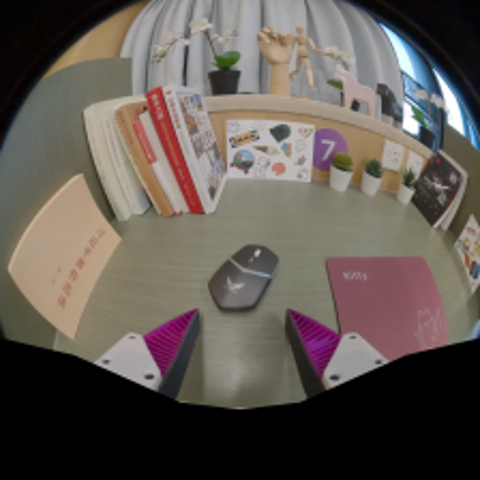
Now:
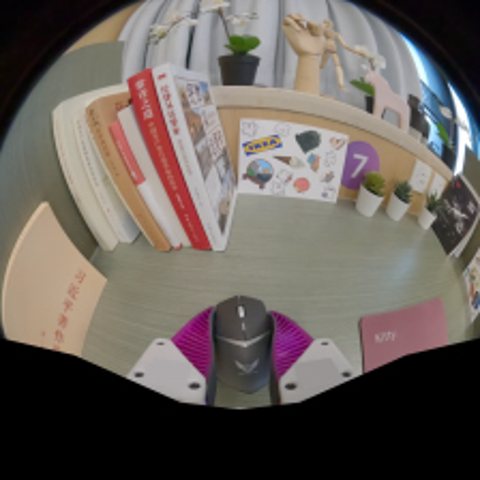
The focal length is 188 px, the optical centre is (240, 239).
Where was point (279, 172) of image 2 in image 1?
[259, 159]
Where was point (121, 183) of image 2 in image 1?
[139, 163]
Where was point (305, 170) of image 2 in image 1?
[280, 156]
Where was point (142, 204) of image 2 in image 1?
[154, 178]
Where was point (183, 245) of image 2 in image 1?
[182, 211]
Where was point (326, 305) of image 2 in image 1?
[294, 247]
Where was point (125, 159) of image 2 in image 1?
[143, 146]
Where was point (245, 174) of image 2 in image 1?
[232, 163]
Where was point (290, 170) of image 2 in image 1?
[267, 157]
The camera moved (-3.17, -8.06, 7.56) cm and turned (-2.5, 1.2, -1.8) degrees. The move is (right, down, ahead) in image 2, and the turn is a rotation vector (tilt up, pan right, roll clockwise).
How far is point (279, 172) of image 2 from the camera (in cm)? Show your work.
Same point in image 1: (259, 159)
Lens distortion: too large to triangulate
Depth by eye ≈ 34.0 cm
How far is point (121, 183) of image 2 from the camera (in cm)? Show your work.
Same point in image 1: (139, 163)
Lens distortion: too large to triangulate
Depth by eye ≈ 18.3 cm
